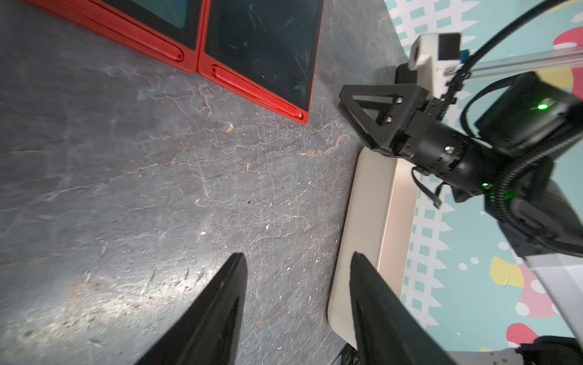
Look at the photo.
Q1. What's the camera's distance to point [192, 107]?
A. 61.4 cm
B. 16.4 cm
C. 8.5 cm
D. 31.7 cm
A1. B

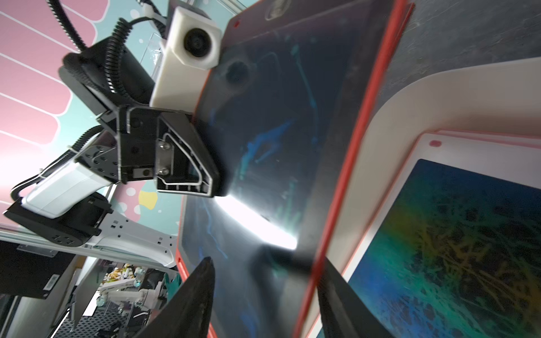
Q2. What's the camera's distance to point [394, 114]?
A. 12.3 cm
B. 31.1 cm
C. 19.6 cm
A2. C

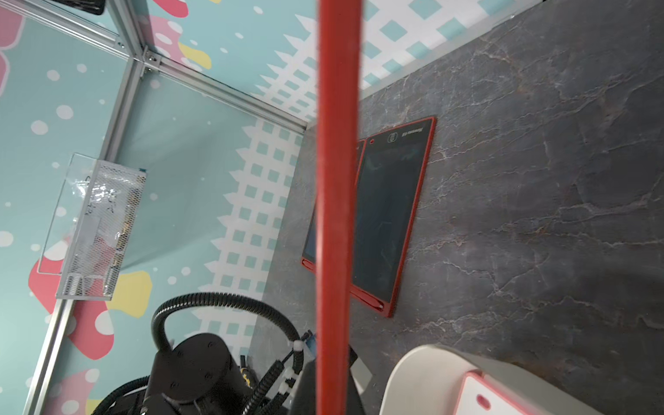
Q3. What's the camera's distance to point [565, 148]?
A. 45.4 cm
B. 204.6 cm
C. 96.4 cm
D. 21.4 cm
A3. D

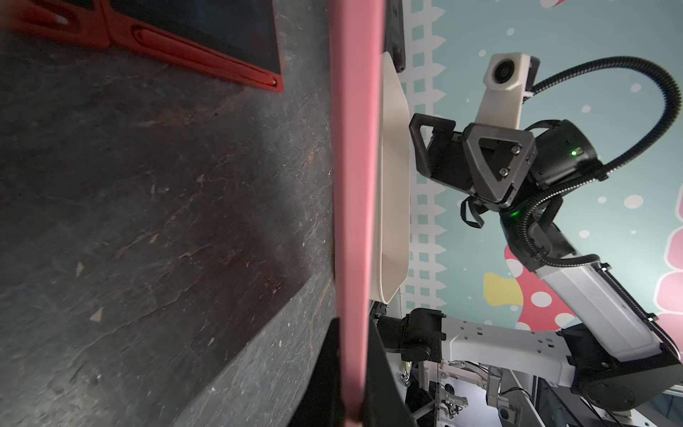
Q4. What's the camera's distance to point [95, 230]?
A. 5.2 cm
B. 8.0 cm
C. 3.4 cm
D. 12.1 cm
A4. D

